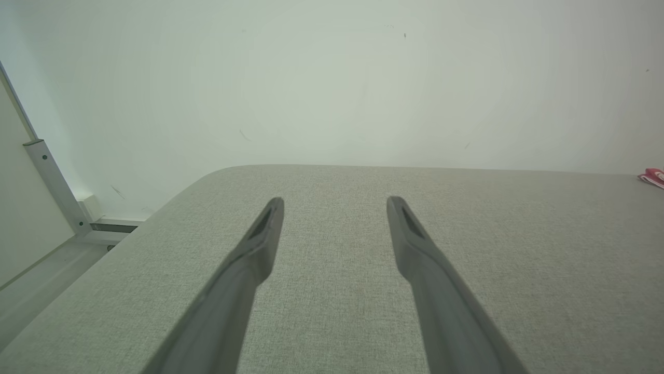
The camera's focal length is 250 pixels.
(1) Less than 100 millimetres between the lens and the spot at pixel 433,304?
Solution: Yes
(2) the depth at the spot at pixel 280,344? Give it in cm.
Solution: Roughly 20.5 centimetres
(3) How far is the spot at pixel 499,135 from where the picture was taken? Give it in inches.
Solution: Roughly 25.0 inches
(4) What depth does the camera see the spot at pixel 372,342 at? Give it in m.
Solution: Roughly 0.206 metres
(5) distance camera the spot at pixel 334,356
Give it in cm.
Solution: Roughly 19.7 centimetres
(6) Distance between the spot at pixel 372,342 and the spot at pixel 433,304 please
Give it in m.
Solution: Roughly 0.164 metres
